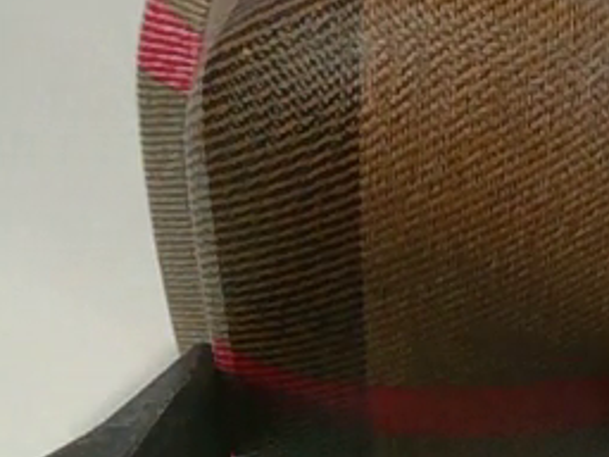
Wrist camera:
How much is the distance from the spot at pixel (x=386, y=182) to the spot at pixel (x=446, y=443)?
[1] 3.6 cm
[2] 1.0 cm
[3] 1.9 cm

[1]

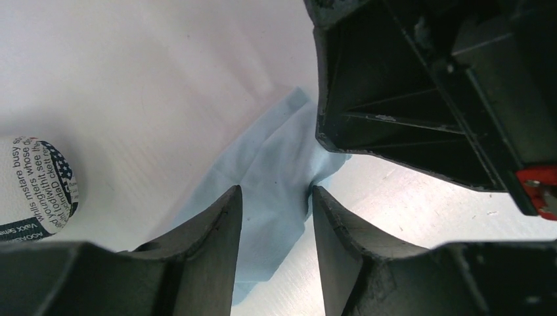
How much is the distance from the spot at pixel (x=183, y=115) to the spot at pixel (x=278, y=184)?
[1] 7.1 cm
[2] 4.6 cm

[1]

